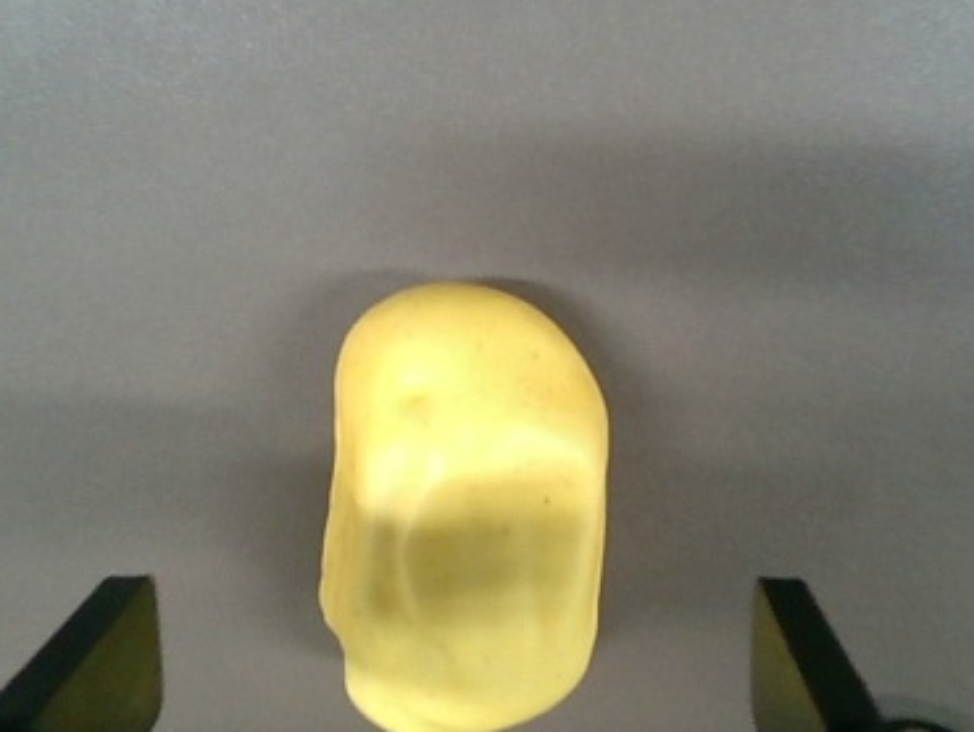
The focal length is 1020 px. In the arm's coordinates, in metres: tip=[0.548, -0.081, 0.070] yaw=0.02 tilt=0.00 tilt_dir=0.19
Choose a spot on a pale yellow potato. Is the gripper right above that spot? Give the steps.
Pale yellow potato: pixel (469, 472)
Spot straight below the gripper: (462, 606)
Gap right in the picture ≈ 0.001 m
Gap up in the picture ≈ 0.024 m
Picture right, in the arm's axes = (cos(yaw), sin(yaw)) = (cos(0.02), sin(0.02)) = (1.000, 0.020)
Picture up, in the arm's axes = (-sin(yaw), cos(yaw)) = (-0.020, 1.000)
Move = gap right · picture right + gap up · picture up = 0.001 · (1.000, 0.020) + 0.024 · (-0.020, 1.000) = (0.001, 0.024) m
New position = tip + move = (0.548, -0.081) + (0.001, 0.024) = (0.549, -0.057) m
Length of the move = √(0.001² + 0.024²) = 0.024 m
Lined up (within 0.02 m)? 0.024 ≥ 0.02, so no
